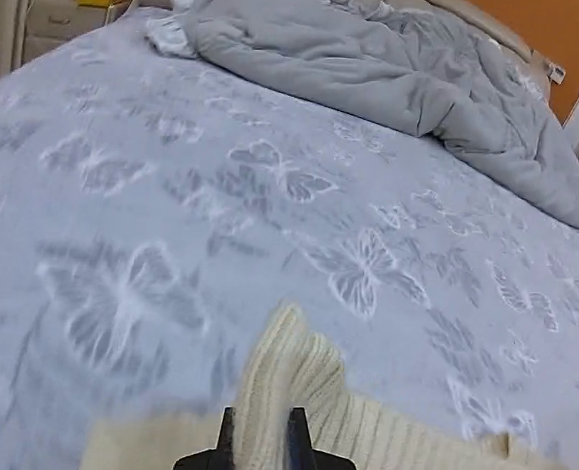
- I want to know how far the bed at <49, 241> is from the camera. Report lengths in centimetres. Leave out the unit.
= 34.5
- what is distance of the surface at <507, 135> to the camera
Report lengths in centimetres. Leave out the unit.
= 120.0
- Okay, the surface at <473, 336> versus the surface at <429, 367>: which one's closer to the camera?
= surface at <429, 367>
